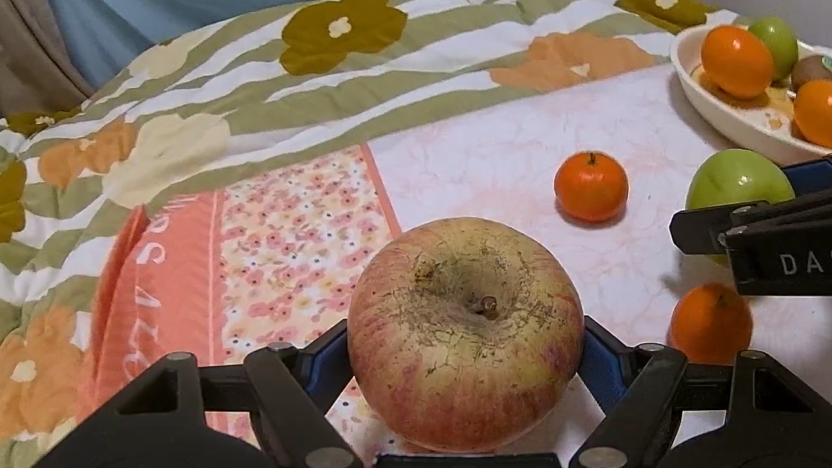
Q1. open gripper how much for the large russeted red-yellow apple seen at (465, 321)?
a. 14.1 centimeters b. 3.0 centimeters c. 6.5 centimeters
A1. c

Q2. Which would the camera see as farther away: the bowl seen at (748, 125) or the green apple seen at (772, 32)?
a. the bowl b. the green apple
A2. b

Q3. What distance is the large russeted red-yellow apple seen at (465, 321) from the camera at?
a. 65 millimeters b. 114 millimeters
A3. b

